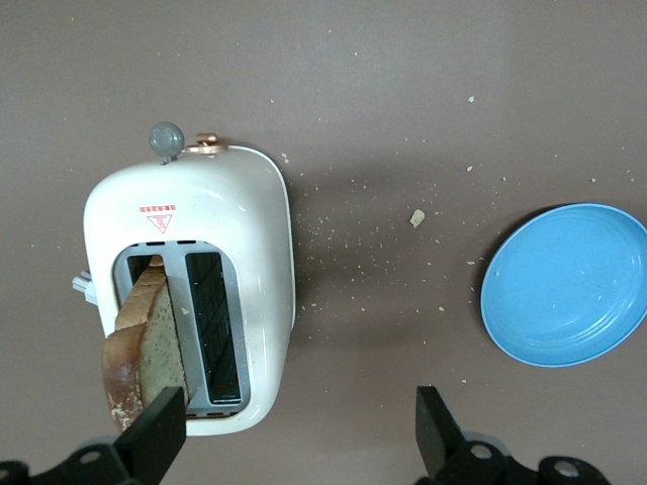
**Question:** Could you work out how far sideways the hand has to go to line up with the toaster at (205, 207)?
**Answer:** I'd say 7.0cm left.

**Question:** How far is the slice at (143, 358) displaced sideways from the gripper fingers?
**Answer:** Something like 9.9cm left.

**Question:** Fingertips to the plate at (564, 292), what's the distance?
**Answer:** About 40.9cm straight-line.

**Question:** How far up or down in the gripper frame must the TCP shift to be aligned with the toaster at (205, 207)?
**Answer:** Should be 8.0cm up.

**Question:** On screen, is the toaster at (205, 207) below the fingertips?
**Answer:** No.

